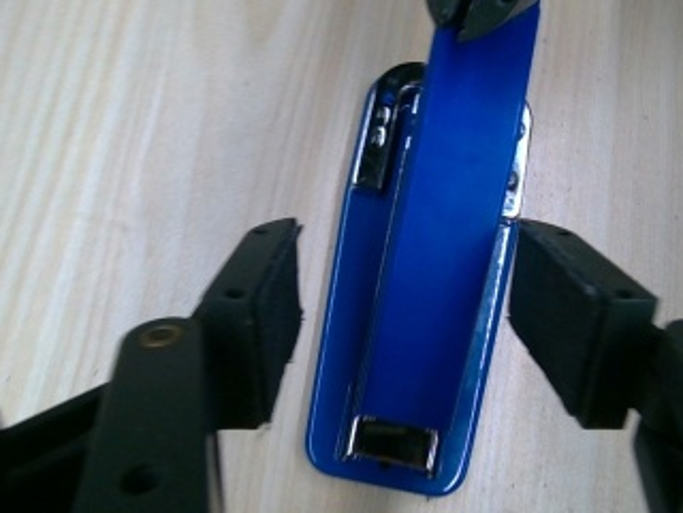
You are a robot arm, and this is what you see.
measured depth of the point at (233, 349) ... 0.078 metres
the point at (129, 45) camera range ... 0.174 metres
estimated 3D distance, the point at (295, 86) to the point at (129, 45) ... 0.063 metres
distance between the point at (60, 24) and the point at (233, 349) ... 0.165 metres
the point at (152, 278) z-depth ... 0.156 metres
distance the point at (152, 278) to the point at (664, 317) ... 0.170 metres
camera-to-point at (664, 317) distance ... 0.146 metres
